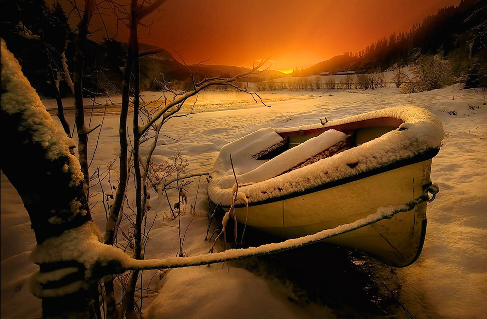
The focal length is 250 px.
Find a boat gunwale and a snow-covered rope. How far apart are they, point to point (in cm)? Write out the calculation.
Boat gunwale: at (347, 179), depth ≈ 226.6 cm
Snow-covered rope: at (121, 262), depth ≈ 148.8 cm
Difference across the image ≈ 169.4 cm
Depth difference = 226.6 - 148.8 = 77.8 cm
Straight-line distance = √(difference across the image² + depth difference²) = √(169.4² + 77.8²) = 186.4 cm
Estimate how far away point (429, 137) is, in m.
2.13
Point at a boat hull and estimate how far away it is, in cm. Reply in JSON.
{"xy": [352, 208], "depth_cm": 240.7}
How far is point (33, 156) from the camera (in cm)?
130.8
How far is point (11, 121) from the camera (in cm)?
124.6
